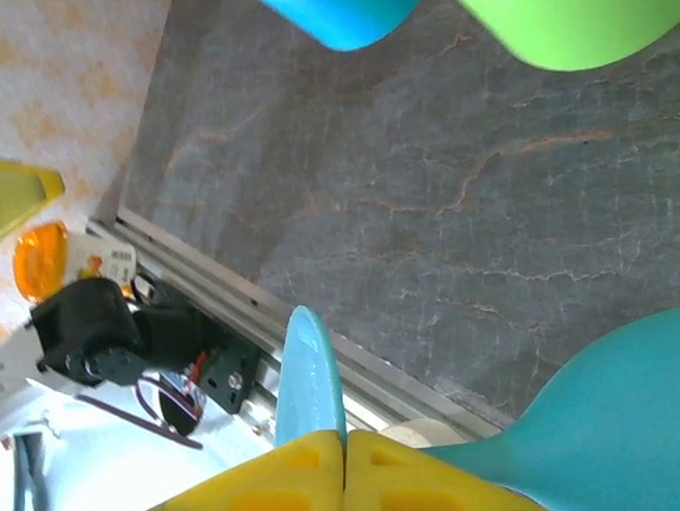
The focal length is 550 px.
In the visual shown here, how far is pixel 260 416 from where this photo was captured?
491 millimetres

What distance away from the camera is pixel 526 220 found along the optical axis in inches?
13.55

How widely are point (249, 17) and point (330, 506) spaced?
1.893 feet

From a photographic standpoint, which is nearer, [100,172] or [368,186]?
[368,186]

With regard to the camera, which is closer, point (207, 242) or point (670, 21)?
point (670, 21)

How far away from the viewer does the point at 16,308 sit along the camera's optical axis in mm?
747

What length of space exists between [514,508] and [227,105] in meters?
0.562

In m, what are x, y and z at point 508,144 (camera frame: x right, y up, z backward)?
(0.111, 0.073, -0.357)

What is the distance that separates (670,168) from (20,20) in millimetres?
699

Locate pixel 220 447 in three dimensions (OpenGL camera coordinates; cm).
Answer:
(-11.5, -18.4, -52.7)

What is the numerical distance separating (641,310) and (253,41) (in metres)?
0.440

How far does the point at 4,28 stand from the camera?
63.6 cm

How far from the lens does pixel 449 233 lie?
382 mm

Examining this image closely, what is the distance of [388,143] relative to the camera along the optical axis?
42.5 cm

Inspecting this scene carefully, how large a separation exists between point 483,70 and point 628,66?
0.095m

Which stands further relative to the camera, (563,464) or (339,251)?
(339,251)

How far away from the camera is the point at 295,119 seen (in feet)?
1.644

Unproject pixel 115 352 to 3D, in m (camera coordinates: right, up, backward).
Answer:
(-0.186, -0.080, -0.455)

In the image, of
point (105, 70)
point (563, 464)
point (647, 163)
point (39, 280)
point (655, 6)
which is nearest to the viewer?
point (563, 464)

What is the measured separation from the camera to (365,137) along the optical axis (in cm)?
44.2

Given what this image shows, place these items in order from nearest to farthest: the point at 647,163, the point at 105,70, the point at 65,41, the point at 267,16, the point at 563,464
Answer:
1. the point at 563,464
2. the point at 647,163
3. the point at 267,16
4. the point at 65,41
5. the point at 105,70

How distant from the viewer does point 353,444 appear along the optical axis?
0.275 feet

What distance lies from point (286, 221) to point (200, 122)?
0.191 m
